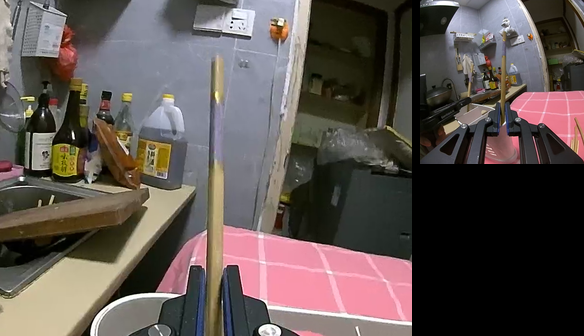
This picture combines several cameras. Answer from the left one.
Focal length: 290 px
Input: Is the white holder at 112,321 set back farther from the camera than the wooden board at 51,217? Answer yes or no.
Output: No.
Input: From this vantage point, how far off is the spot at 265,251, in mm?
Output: Close to 448 millimetres.
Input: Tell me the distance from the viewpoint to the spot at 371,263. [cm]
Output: About 45 centimetres.
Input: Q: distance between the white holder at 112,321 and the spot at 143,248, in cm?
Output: Estimated: 33 centimetres.
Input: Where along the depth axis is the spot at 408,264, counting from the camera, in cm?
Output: The spot at 408,264 sits about 46 centimetres away.
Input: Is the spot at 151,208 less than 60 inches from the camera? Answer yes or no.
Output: Yes.
